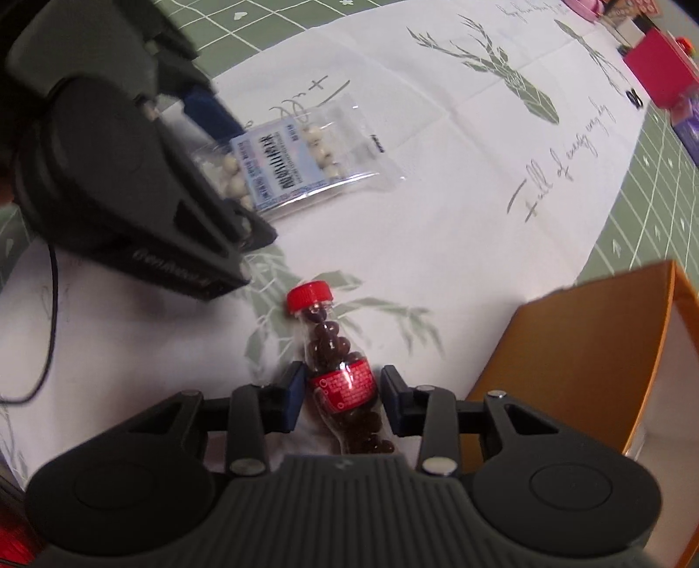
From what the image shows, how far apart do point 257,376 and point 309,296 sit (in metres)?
0.055

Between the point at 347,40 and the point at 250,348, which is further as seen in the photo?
the point at 347,40

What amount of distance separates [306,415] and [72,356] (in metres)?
0.153

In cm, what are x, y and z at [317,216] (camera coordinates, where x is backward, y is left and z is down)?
(-18.1, 1.6, -4.4)

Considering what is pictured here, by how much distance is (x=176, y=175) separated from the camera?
89mm

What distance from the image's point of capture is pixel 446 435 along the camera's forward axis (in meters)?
0.069

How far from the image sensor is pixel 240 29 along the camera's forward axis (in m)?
0.204

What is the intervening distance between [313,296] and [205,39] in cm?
25.2

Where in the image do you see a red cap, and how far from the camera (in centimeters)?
[310,296], 14.2 centimeters

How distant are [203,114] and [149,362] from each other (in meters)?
0.137

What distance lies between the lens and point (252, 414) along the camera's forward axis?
8.0cm

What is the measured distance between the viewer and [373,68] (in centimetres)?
20.7

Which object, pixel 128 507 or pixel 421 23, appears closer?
pixel 128 507

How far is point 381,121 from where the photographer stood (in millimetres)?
198

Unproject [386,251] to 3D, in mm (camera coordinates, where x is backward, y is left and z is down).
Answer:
(-182, -23, -25)

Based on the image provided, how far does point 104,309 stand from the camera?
157 mm

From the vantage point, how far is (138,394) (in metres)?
0.153

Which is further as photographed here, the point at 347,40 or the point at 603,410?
the point at 347,40
